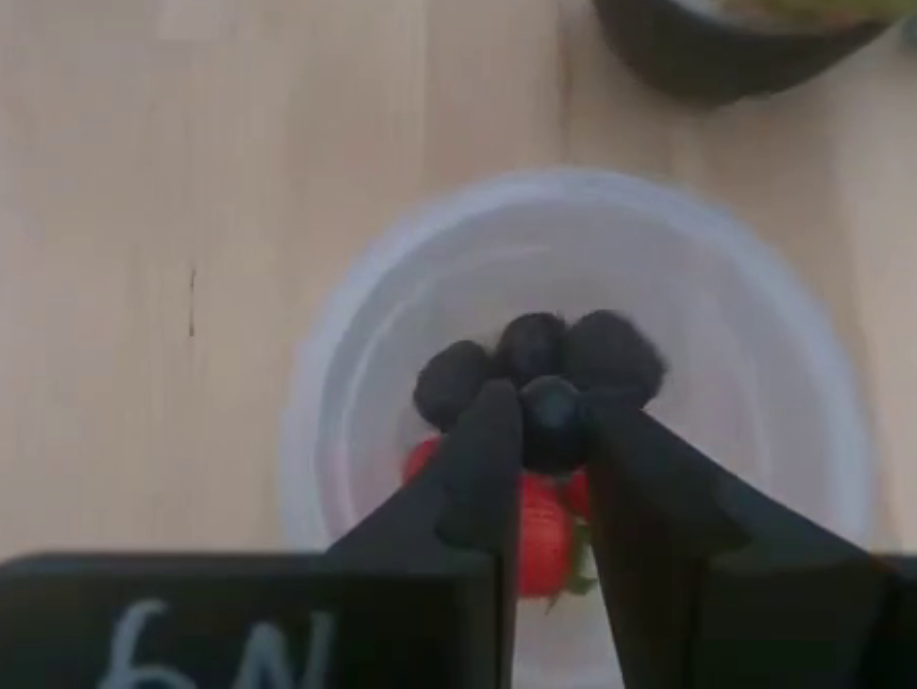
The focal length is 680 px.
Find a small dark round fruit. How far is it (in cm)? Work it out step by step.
Pixel: (549, 397)
Edge pixels: (550, 376), (556, 473)
Size in pixels = sqrt((556 - 550)^2 + (473 - 376)^2) = 97 px
Physical size ≈ 1.4 cm
Depth = focal length * physical size / size in pixels = 680 * 1.4 / 97 = 9.8 cm
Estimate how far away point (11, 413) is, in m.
0.199
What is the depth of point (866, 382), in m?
0.209
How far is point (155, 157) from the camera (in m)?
0.218
